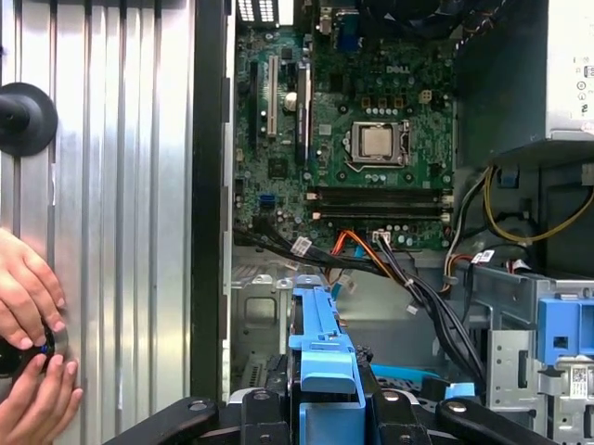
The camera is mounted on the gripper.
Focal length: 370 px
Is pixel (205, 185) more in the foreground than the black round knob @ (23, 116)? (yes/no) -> yes
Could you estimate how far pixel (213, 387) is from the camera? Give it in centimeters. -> 25.2 cm
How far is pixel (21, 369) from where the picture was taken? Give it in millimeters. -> 378 mm
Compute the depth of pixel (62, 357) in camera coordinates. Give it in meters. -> 0.422 m
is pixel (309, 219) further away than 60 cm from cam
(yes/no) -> no
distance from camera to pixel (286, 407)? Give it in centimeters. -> 12.4 cm
